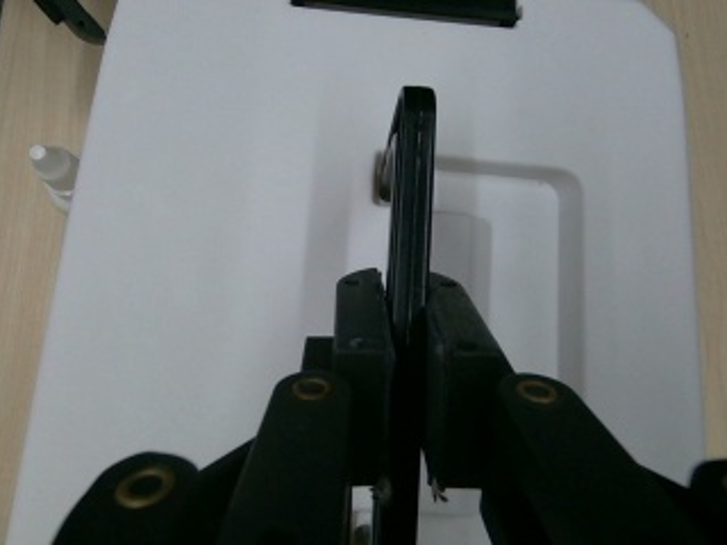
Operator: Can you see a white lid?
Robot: Yep
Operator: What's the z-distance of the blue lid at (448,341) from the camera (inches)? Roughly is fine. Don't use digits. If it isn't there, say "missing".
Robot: missing
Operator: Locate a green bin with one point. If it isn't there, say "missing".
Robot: missing
